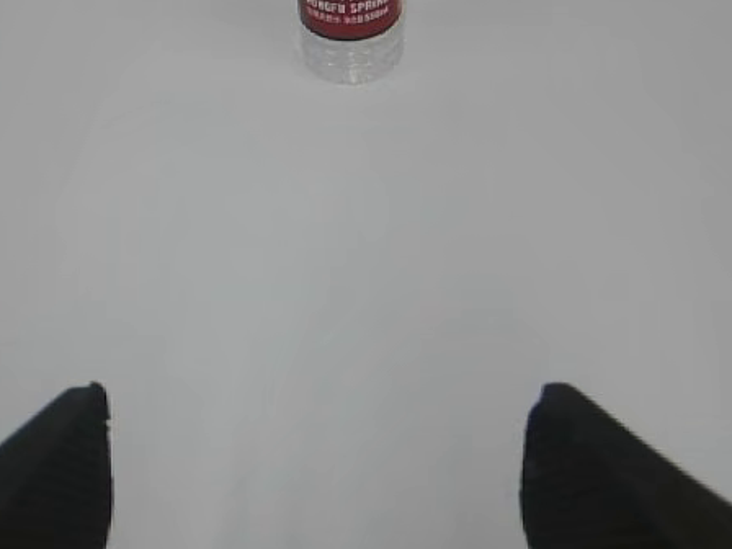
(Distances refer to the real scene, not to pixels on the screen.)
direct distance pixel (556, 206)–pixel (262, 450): 20.2 centimetres
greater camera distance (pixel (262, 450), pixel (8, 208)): pixel (8, 208)
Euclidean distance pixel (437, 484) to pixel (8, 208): 28.1 centimetres
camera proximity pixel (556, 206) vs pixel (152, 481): pixel (152, 481)
